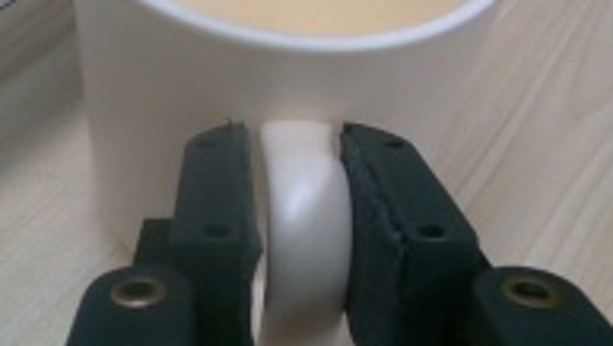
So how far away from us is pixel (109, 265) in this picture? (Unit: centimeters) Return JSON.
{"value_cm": 17.0}
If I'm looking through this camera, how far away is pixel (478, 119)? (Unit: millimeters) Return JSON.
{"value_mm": 219}
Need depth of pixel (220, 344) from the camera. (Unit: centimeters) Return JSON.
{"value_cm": 7.9}
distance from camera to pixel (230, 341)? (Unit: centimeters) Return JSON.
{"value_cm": 7.9}
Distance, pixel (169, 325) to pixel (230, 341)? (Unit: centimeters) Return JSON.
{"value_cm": 1.4}
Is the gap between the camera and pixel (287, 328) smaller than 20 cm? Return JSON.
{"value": true}
